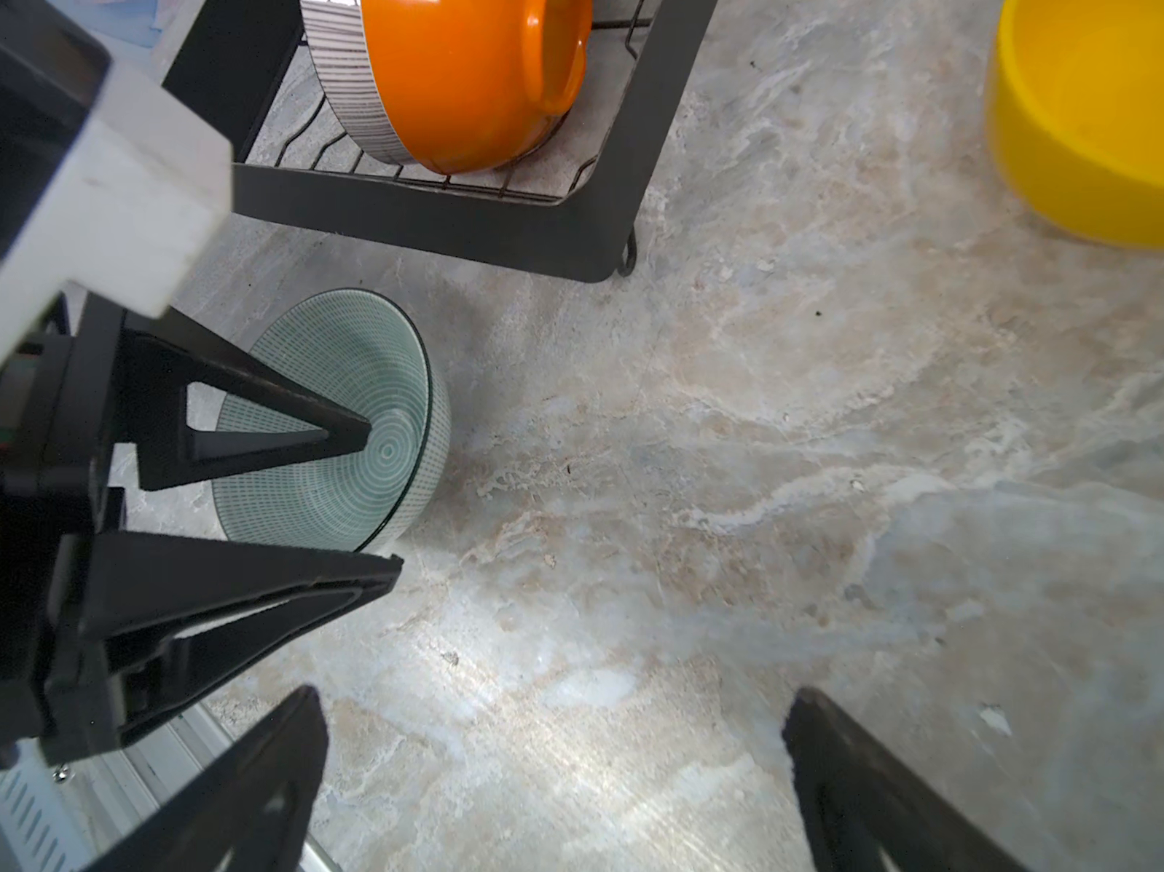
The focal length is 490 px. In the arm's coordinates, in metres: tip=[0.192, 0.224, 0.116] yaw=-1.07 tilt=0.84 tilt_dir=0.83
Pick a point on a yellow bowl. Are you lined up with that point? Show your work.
Yellow bowl: at (1138, 95)
Spot straight below the gripper: (657, 662)
Error right in the image ≈ 0.184 m
Error up in the image ≈ 0.183 m
Image right, in the arm's axes = (cos(yaw), sin(yaw)) = (cos(-1.07), sin(-1.07)) = (0.480, -0.877)
Image up, in the arm's axes = (-sin(yaw), cos(yaw)) = (0.877, 0.480)
Move = error right · image right + error up · image up = 0.184 · (0.480, -0.877) + 0.183 · (0.877, 0.480) = (0.249, -0.074) m
Goal = tip + move = (0.192, 0.224) + (0.249, -0.074) = (0.441, 0.150) m
Distance to move = √(0.249² + (-0.074)²) = 0.260 m
Lined up (within 0.02 m)? 0.260 ≥ 0.02, so no
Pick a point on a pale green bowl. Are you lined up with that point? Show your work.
Pale green bowl: at (347, 343)
Spot straight below the gripper: (657, 662)
Error right in the image ≈ -0.131 m
Error up in the image ≈ 0.129 m
Image right, in the arm's axes = (cos(yaw), sin(yaw)) = (cos(-1.07), sin(-1.07)) = (0.480, -0.877)
Image up, in the arm's axes = (-sin(yaw), cos(yaw)) = (0.877, 0.480)
Move = error right · image right + error up · image up = -0.131 · (0.480, -0.877) + 0.129 · (0.877, 0.480) = (0.050, 0.177) m
Goal = tip + move = (0.192, 0.224) + (0.050, 0.177) = (0.242, 0.401) m
Distance to move = √(0.050² + 0.177²) = 0.184 m
Lined up (within 0.02 m)? 0.184 ≥ 0.02, so no
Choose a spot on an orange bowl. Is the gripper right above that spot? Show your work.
Orange bowl: at (449, 80)
Spot straight below the gripper: (657, 662)
Error right in the image ≈ -0.056 m
Error up in the image ≈ 0.203 m
Image right, in the arm's axes = (cos(yaw), sin(yaw)) = (cos(-1.07), sin(-1.07)) = (0.480, -0.877)
Image up, in the arm's axes = (-sin(yaw), cos(yaw)) = (0.877, 0.480)
Move = error right · image right + error up · image up = -0.056 · (0.480, -0.877) + 0.203 · (0.877, 0.480) = (0.151, 0.147) m
Goal = tip + move = (0.192, 0.224) + (0.151, 0.147) = (0.343, 0.371) m
Distance to move = √(0.151² + 0.147²) = 0.211 m
Lined up (within 0.02 m)? 0.211 ≥ 0.02, so no
